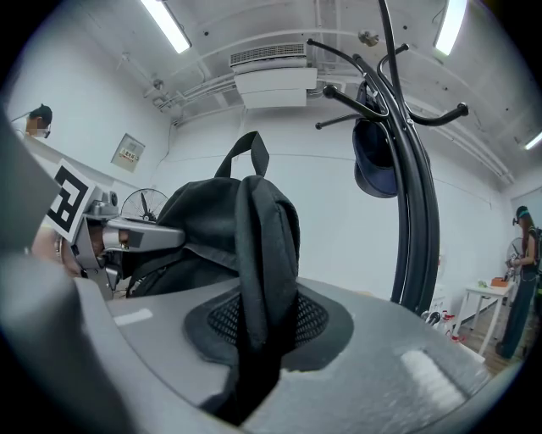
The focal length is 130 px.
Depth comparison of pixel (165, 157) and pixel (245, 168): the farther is pixel (165, 157).
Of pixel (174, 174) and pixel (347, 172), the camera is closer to pixel (347, 172).
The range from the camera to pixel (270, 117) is one hundred sixty-six centimetres.
